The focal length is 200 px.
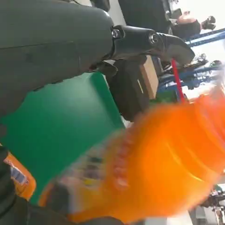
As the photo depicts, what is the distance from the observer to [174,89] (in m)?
2.285

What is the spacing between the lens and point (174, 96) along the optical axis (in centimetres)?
227.8

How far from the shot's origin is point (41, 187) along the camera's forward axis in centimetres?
45.3

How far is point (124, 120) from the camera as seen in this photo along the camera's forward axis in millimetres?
894
